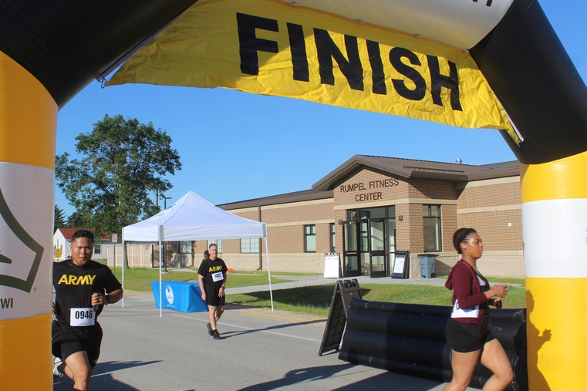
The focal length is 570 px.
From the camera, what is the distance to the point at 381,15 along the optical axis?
5348mm

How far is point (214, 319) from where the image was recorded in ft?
35.9

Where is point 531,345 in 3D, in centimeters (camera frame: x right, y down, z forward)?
(255, 162, 608)

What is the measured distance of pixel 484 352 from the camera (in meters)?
4.91

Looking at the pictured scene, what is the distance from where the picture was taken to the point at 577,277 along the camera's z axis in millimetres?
5804

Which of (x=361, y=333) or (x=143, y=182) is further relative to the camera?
(x=143, y=182)

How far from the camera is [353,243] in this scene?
27200 mm

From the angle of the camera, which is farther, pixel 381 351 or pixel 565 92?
pixel 381 351

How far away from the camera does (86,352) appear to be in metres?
4.92

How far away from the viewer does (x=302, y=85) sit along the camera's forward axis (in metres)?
5.19

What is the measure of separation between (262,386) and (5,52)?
511 centimetres

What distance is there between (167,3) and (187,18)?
0.83m

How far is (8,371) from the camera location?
10.00 ft

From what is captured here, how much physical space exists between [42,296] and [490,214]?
22520 mm

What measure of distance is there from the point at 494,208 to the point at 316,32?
20.0 m

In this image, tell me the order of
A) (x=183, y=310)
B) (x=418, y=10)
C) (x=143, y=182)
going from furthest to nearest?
(x=143, y=182)
(x=183, y=310)
(x=418, y=10)

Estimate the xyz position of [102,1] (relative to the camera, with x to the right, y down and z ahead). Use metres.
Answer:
(-1.17, -1.18, 3.50)

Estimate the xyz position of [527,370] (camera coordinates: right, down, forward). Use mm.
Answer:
(2541, 1898, 6125)

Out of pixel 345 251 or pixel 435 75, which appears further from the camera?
pixel 345 251

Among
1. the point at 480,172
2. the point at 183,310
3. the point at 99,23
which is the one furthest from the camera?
the point at 480,172

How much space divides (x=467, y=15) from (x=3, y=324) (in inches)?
185

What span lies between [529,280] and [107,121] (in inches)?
1727

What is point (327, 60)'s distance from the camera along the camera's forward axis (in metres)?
5.40
